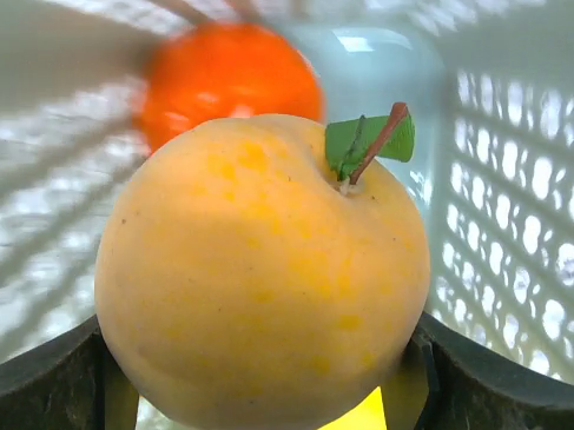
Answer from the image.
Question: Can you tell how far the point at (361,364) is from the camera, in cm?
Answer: 9.2 centimetres

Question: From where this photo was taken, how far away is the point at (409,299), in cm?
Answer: 9.8 centimetres

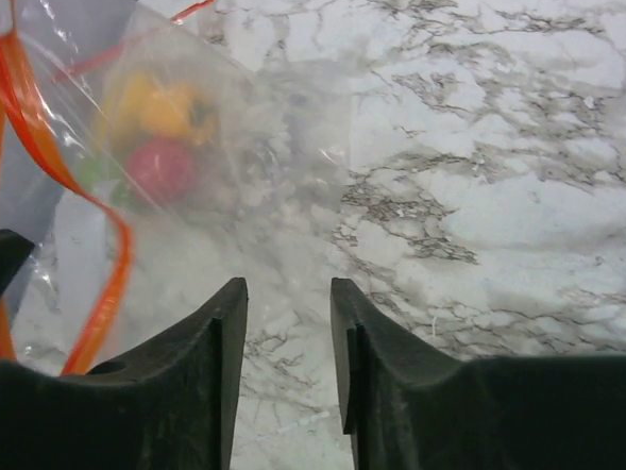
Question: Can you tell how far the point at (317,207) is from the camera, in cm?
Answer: 47.0 centimetres

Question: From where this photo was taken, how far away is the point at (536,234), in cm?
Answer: 39.9 centimetres

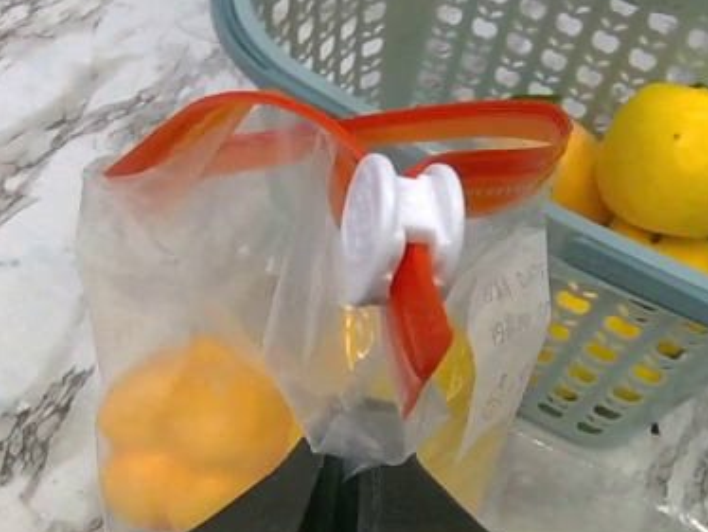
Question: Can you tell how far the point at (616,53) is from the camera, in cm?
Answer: 40.6 centimetres

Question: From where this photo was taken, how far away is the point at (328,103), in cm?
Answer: 27.5 centimetres

